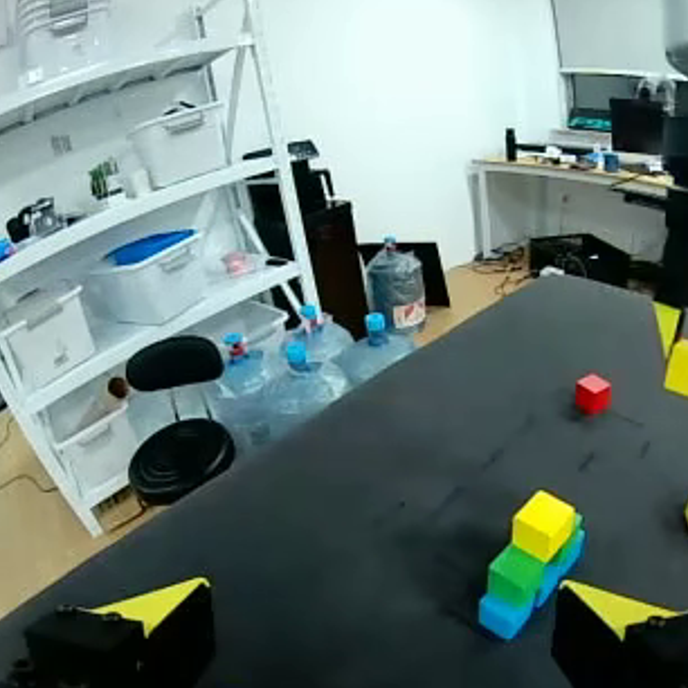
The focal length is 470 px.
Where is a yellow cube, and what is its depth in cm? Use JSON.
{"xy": [547, 518], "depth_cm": 29.0}
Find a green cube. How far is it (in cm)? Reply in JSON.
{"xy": [518, 574], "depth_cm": 29.1}
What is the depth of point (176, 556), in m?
0.412
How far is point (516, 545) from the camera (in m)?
0.307
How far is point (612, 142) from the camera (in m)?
2.256
